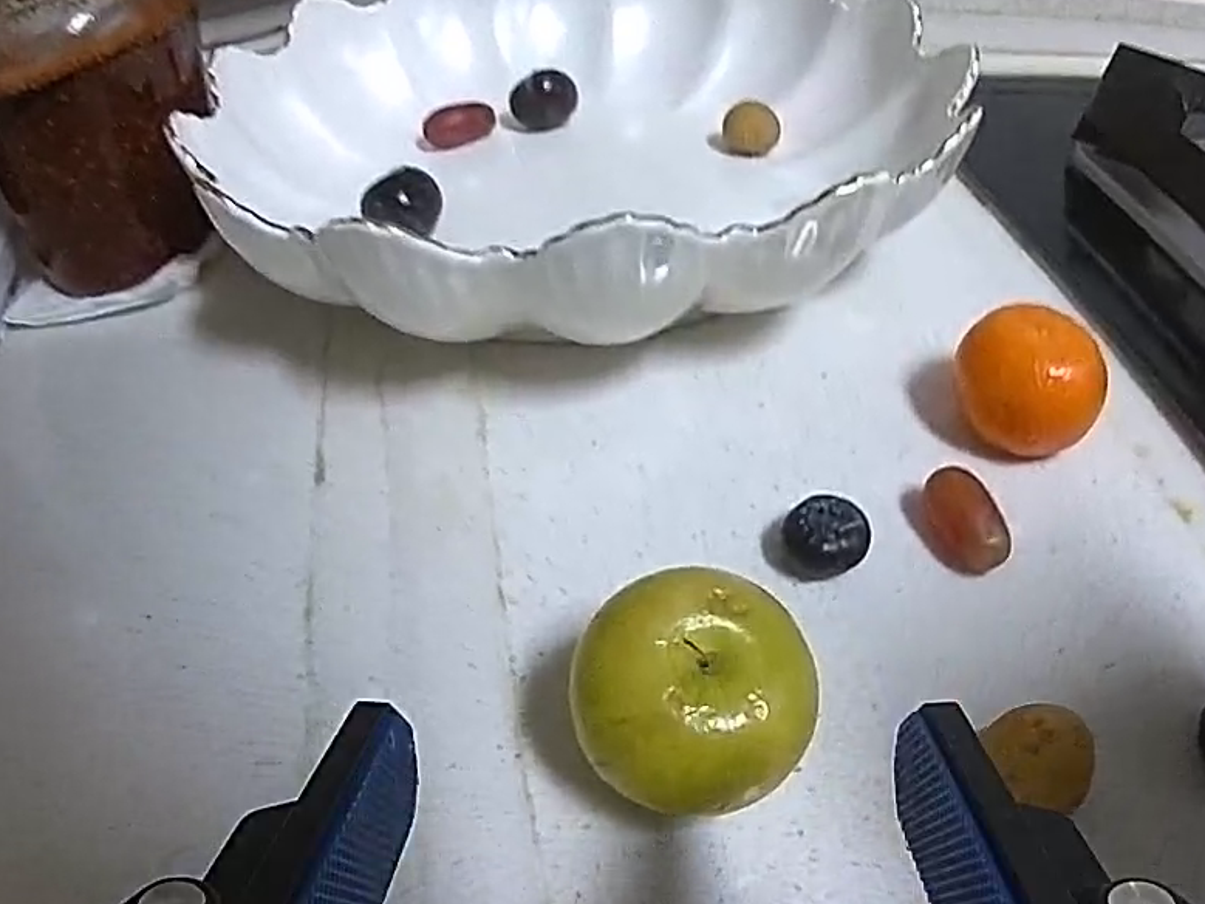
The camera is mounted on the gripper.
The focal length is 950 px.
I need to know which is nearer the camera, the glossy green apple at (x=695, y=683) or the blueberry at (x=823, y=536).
From the camera's viewpoint, the closer of the glossy green apple at (x=695, y=683) and the blueberry at (x=823, y=536) is the glossy green apple.
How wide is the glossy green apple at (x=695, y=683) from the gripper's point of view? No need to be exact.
In reality, the glossy green apple at (x=695, y=683) is 0.05m wide.
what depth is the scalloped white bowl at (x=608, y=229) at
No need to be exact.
In camera coordinates, the scalloped white bowl at (x=608, y=229) has a depth of 0.21m.
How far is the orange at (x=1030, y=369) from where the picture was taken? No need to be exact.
The camera is separated from the orange at (x=1030, y=369) by 0.24m.
